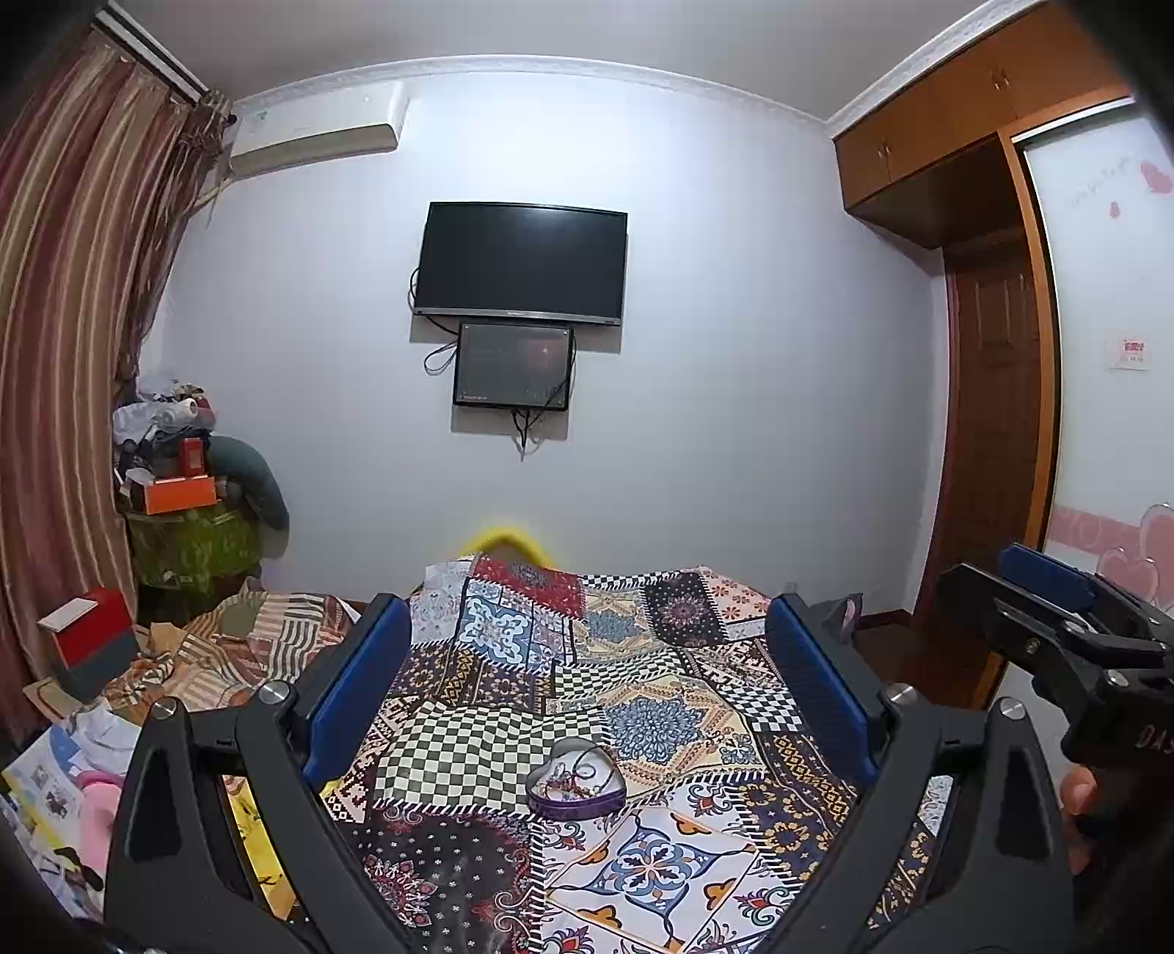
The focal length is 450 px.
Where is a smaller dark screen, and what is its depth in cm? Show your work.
Position in the image: (513, 364)
Endpoints: (456, 362), (568, 369)
Size in pixels = √((568 - 456)² + (369 - 362)²) = 112 px
Physical size ≈ 38.3 cm
Depth = focal length × physical size / size in pixels = 450 × 38.3 / 112 = 153.9 cm
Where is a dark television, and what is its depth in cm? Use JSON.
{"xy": [520, 267], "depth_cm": 142.4}
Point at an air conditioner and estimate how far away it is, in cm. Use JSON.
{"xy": [314, 131], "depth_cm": 115.9}
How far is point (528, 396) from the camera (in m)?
1.496
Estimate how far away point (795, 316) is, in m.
1.640
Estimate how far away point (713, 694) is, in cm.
55.4
